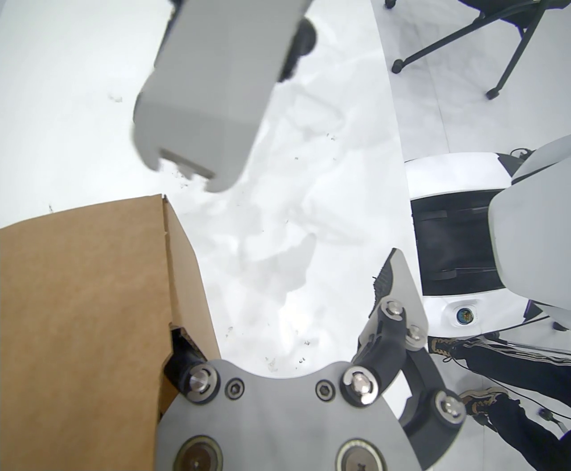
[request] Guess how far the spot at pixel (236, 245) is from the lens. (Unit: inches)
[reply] 10.0
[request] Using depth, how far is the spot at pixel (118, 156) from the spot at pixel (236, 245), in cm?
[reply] 18.3
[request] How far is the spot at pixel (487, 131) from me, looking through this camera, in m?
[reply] 1.044
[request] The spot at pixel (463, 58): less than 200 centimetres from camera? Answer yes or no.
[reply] Yes
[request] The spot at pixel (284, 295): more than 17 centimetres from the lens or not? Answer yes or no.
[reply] Yes
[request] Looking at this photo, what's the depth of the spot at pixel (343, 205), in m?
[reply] 0.264
